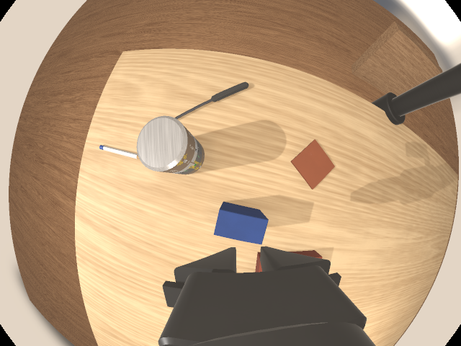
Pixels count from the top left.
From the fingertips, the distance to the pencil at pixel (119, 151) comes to 314 mm.
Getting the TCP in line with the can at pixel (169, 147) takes 82 mm left and 91 mm up.
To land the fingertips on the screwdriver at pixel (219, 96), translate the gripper 38 mm left, 202 mm up and 168 mm forward.
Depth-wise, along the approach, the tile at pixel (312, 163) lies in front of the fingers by 171 mm.
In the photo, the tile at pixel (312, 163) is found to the right of the gripper.
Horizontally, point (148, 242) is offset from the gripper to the left.
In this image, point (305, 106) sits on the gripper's right.
